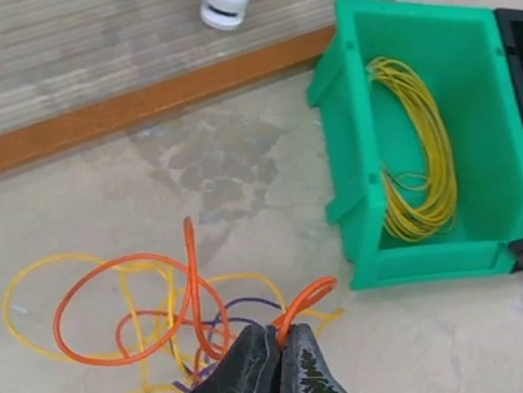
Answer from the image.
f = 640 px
Q: Compared with the left side of the image, does the right side show more or less of the green bin at (442, 39)?
A: more
Q: If the robot kept only the left half of the image, would the green bin at (442, 39) still be visible?
A: no
